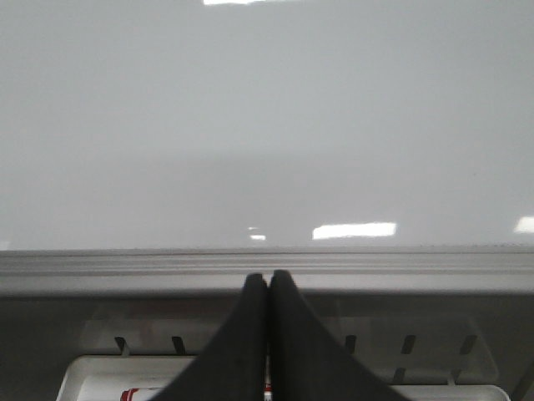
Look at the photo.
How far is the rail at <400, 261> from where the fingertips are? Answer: 82 millimeters
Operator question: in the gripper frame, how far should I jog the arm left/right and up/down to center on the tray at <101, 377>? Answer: 117 millimeters to the left, 152 millimeters down
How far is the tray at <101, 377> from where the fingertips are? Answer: 230 millimeters
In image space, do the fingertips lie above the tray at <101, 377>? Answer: yes
